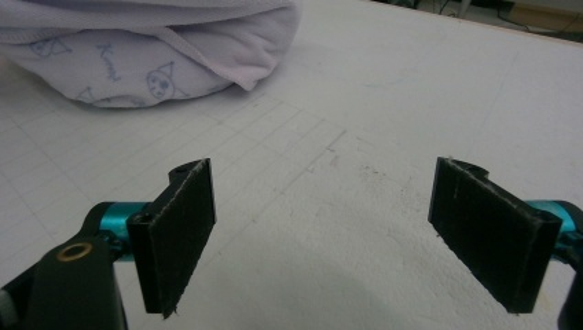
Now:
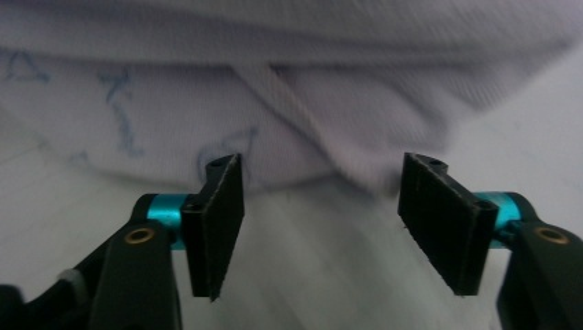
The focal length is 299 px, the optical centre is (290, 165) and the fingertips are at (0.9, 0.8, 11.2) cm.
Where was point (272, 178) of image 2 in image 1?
[186, 87]
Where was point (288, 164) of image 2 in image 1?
[192, 79]
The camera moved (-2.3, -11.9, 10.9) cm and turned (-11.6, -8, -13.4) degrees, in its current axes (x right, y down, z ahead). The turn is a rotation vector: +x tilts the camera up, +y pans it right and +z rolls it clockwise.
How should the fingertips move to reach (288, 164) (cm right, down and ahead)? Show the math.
Same point in image 1: (192, 79)
Lens distortion: small
With the camera's turn undone = (192, 79) rotated by (11.6, 8, 13.4) degrees = (260, -5)
Shift in y = -5 - 164 = -169 px
Pixels from centre = -5 - 165 = -170 px
Depth = (focal length * move down - pixels from centre * move ahead) / shift = (299 * (-11.9) - (-170) * 10.9) / (-169) = (-3558.1 - (-1853)) / (-169) = -1705.1 / (-169) = 10.1 cm
Right of the camera = (x - centre x) * depth / focal length = (288 - 290) * 10.1 / 299 = -0.1 cm
Down from the camera = (y - centre y) * depth / focal length = (164 - 165) * 10.1 / 299 = 0.0 cm
From the fingertips = (right, down, depth) - fingertips = (-0.1, 0.0, 10.1) - (0.9, 0.8, 11.2) = (-1.0, -0.8, -1.1) cm
Between the fingers? maybe
